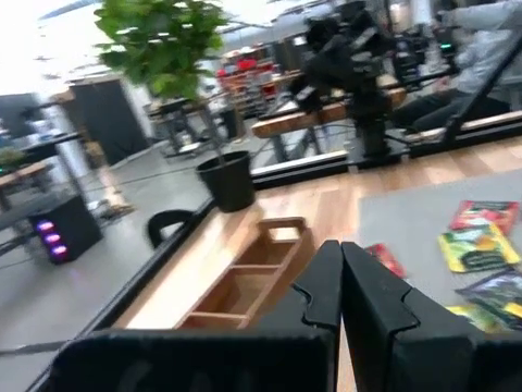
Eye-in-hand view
Input: How far left or right should I steer the arm to line up with the sachets at (507, 289)? No need to be exact. Tell me briefly.
Output: Around 159 millimeters right.
Input: Tell me the distance from the viewpoint to the sachets at (507, 289). No need to be exact. Tell me briefly.
Output: Roughly 307 millimeters.
Input: Estimate the vertical offset, in the gripper's own frame, from the end-effector axis to the sachets at (507, 289). No need to be exact. Tell me briefly.
Output: Should be 123 millimeters down.
